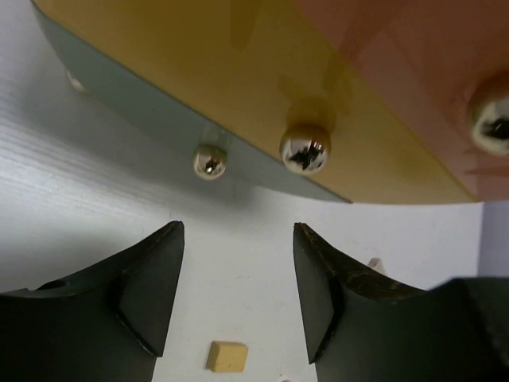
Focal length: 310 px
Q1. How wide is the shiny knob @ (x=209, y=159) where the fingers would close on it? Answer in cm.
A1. Approx. 2.1 centimeters

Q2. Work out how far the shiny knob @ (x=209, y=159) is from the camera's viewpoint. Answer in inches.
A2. Approx. 7.6 inches

